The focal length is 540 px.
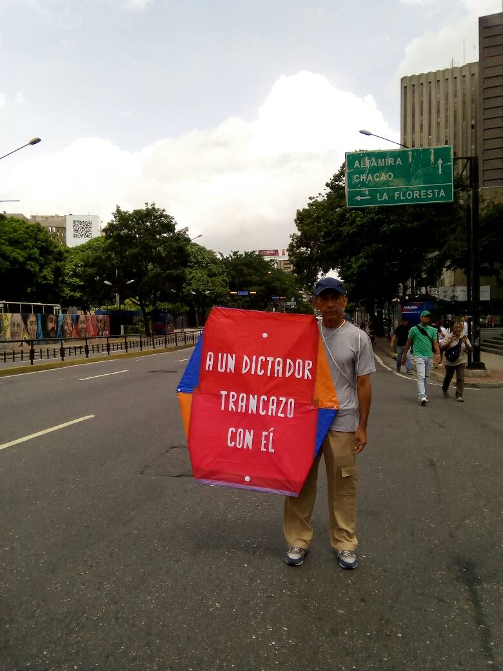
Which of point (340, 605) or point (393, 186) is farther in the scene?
point (393, 186)

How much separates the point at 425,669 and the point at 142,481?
11.2 ft

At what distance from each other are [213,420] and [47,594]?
4.78ft

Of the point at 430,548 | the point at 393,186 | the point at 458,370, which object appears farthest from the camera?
the point at 393,186

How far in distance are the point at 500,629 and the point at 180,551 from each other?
2.01 metres

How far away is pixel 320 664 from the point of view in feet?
8.27

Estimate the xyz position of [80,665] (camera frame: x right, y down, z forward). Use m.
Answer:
(-0.80, 1.55, 2.52)

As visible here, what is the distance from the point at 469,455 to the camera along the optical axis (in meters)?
6.50

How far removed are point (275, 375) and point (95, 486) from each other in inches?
98.9

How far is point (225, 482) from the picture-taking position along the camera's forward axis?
12.4 feet

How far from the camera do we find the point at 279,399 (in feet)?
12.2

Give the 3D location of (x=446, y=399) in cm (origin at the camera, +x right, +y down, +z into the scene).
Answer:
(415, 135, 1141)

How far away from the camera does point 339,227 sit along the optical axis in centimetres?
2962

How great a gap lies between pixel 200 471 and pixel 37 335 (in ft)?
118

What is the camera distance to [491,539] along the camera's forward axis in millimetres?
3961

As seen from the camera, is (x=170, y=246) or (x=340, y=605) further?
(x=170, y=246)

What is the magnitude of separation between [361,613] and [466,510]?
2.02m

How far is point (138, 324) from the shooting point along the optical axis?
60969mm

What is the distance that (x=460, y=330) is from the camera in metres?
10.9

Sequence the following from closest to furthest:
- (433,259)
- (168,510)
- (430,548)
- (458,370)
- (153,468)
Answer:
(430,548) < (168,510) < (153,468) < (458,370) < (433,259)

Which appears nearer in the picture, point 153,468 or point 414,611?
point 414,611

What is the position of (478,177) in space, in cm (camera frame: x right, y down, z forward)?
(646, -451, 1529)

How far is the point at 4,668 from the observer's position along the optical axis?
2504mm
